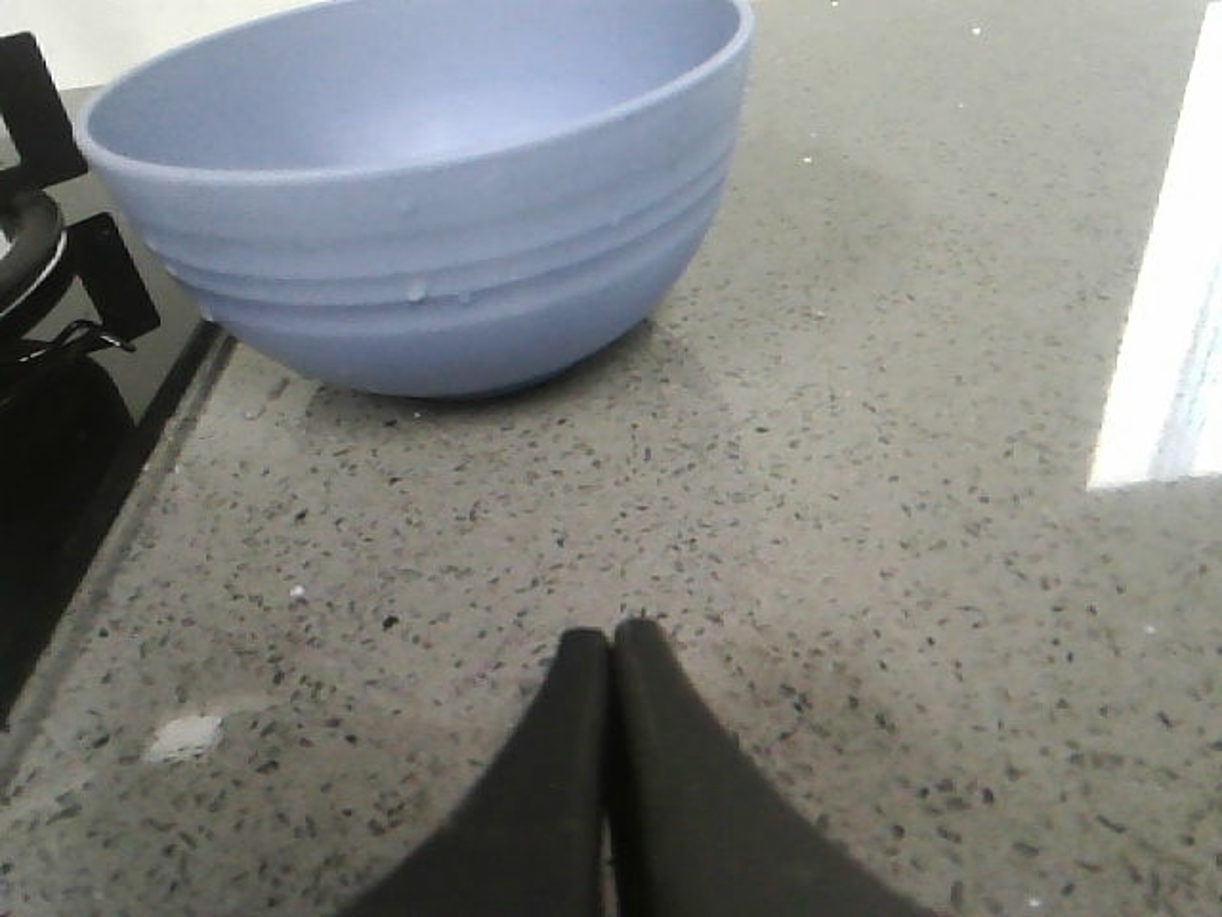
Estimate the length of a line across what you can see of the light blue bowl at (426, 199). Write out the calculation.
Actual size ~ 11.9 cm
Edges: (117, 198), (718, 198)
Size in the image = 718 - 117 = 601 px
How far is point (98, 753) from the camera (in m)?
0.158
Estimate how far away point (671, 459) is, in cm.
20.4
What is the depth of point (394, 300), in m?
0.173
